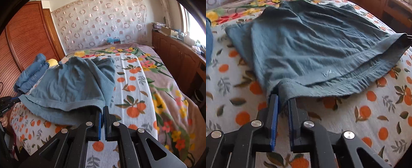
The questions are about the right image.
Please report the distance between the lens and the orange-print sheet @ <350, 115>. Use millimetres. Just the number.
179
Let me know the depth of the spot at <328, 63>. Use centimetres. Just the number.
22.8
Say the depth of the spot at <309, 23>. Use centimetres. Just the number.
28.6
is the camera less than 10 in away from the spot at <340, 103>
yes
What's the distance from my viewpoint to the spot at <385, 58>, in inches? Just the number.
10.2
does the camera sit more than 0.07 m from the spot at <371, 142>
yes
